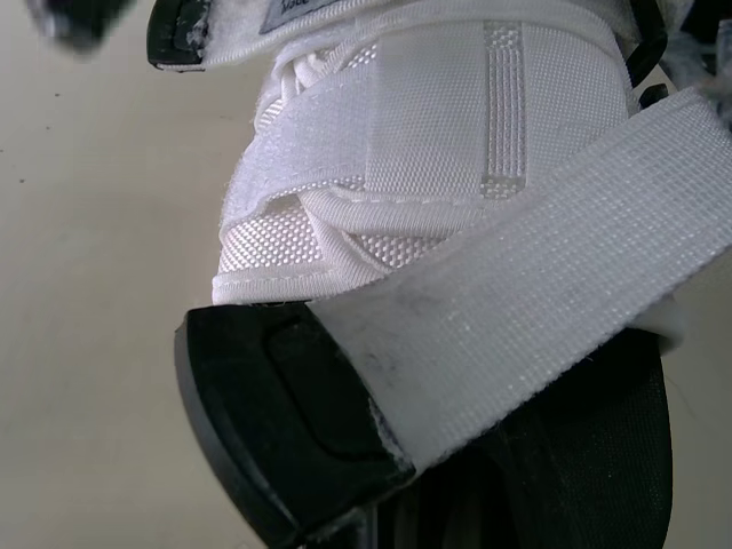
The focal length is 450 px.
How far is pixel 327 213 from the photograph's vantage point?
0.249ft

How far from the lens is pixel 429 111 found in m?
0.074

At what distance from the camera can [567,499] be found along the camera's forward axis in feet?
0.211

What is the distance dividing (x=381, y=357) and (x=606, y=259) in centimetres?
3.8

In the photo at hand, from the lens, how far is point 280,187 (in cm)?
8.0

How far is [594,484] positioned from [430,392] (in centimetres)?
2.9

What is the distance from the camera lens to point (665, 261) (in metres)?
0.067

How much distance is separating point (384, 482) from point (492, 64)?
0.066 meters

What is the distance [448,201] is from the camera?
0.073m

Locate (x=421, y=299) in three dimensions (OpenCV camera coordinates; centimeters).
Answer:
(0.8, 0.4, 6.8)

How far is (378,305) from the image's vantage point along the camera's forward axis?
6.7 cm

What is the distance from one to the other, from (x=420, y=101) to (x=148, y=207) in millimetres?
110

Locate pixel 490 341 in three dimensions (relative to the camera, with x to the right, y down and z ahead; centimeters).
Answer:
(1.8, 1.0, 6.7)

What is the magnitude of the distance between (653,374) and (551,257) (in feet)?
0.109

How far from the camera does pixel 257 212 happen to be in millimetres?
83

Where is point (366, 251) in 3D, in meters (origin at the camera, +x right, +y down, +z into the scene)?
(0.000, -0.004, 0.075)

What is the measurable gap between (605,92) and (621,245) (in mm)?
27

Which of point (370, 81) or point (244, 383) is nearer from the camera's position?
point (244, 383)

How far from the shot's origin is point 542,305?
2.70 inches
